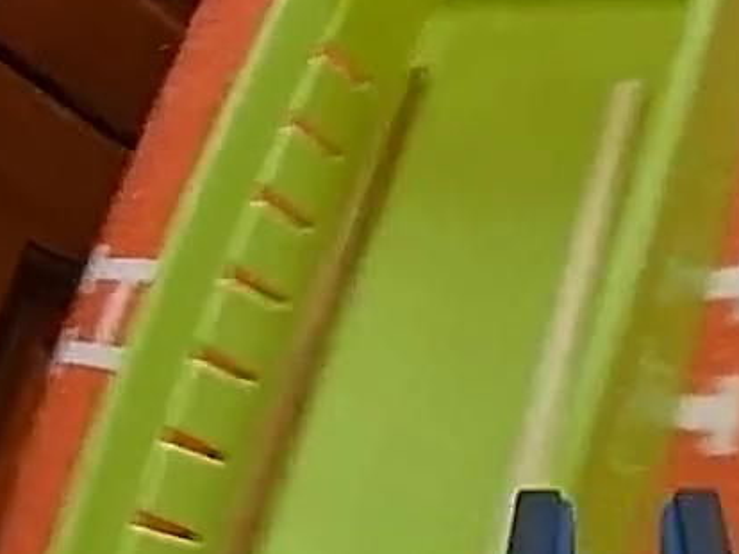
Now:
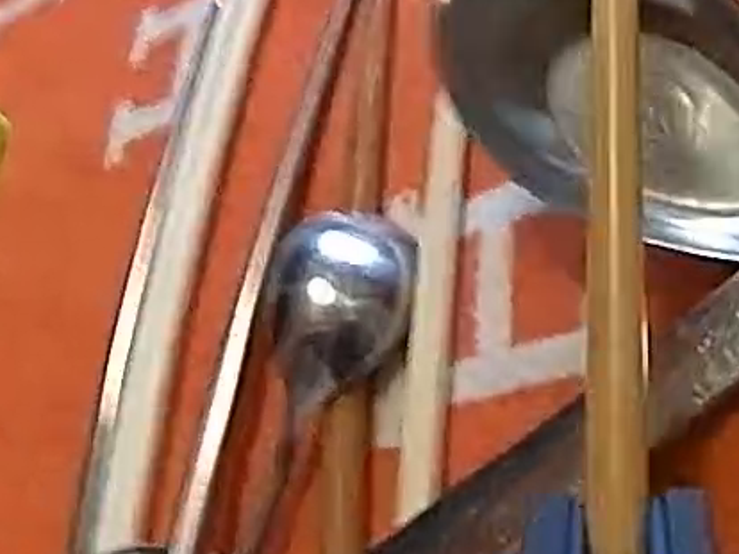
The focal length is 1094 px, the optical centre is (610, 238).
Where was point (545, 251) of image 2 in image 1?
out of view
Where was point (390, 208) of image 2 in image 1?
out of view
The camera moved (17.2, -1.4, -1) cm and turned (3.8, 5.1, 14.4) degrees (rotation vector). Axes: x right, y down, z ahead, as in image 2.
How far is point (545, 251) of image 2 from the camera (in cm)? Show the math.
Same point in image 1: out of view, so can't triangulate
Depth ~ 17.0 cm
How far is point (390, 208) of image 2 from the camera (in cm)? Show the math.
Same point in image 1: out of view, so can't triangulate
Depth ~ 18.9 cm
